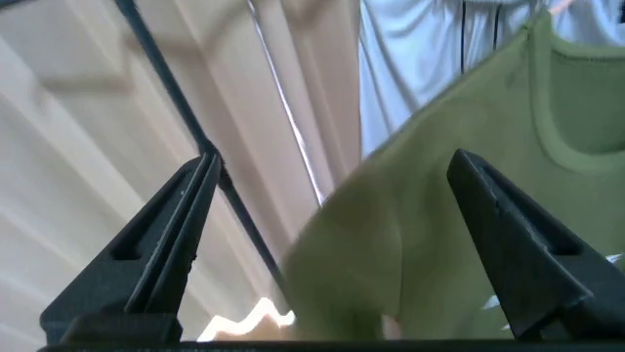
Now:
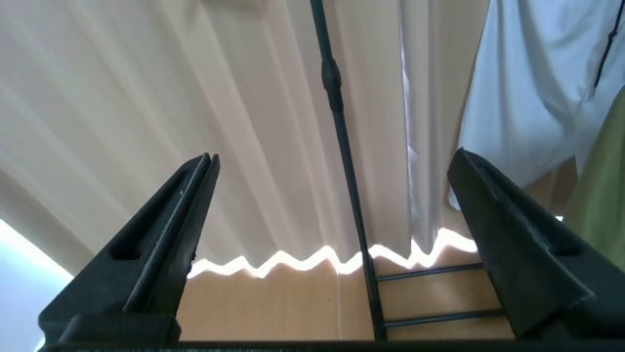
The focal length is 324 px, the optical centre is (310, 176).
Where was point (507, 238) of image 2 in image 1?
on the gripper
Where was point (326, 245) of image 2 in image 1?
[262, 299]
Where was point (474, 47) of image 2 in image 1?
[355, 95]
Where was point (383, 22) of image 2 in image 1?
[262, 86]
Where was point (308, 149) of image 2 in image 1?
[217, 213]
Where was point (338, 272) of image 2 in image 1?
[279, 325]
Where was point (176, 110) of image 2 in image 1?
[52, 203]
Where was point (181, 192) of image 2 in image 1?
on the gripper
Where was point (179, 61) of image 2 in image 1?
[44, 151]
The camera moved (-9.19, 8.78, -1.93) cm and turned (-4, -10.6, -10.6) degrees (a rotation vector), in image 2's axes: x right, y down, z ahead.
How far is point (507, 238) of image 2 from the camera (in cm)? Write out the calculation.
In image 1: it moves with the camera, so can't triangulate
Depth ≈ 12.1 cm
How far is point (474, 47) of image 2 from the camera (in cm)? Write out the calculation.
In image 1: (355, 95)
Lens distortion: small
Without the rotation = (355, 95) rotated by (4, 10.6, 10.6) degrees = (437, 82)
Disparity in x = 437 - 474 = -37 px
Pixels from centre = 437 - 310 = 127 px
Depth = (focal length × move right - pixels from centre × move ahead) / disparity = (324 × (-9.19) - 127 × (-1.93)) / (-37) = (-2977.56 - (-245.11)) / (-37) = -2732.45 / (-37) = 73.8 cm
